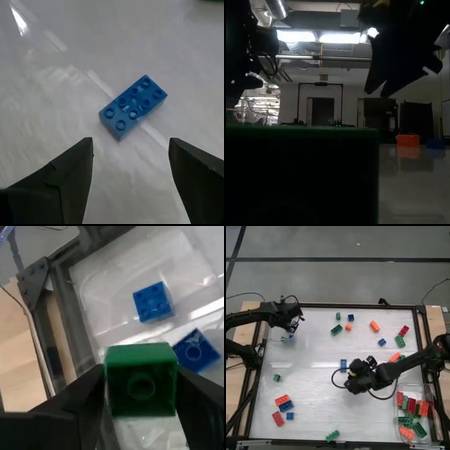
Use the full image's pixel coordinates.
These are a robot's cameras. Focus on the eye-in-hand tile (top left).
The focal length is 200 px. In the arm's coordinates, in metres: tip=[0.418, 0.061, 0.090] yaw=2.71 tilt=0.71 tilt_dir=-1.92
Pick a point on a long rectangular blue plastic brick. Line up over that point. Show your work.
Long rectangular blue plastic brick: pixel (133, 113)
Where the gripper would land: (131, 164)
Error right in the image ~ 0.003 m
Error up in the image ~ 0.046 m
Image right, in the arm's axes = (cos(yaw), sin(yaw)) = (cos(2.71), sin(2.71)) = (-0.908, 0.418)
Image up, in the arm's axes = (-sin(yaw), cos(yaw)) = (-0.418, -0.908)
Move = error right * image right + error up * image up = 0.003 * (-0.908, 0.418) + 0.046 * (-0.418, -0.908) = (-0.022, -0.041) m
Target = tip + move = (0.418, 0.061) + (-0.022, -0.041) = (0.396, 0.020) m
Distance to move = sqrt((-0.022)**2 + (-0.041)**2) = 0.047 m
Already lined up (within 0.02 m)? 0.047 >= 0.02, so no
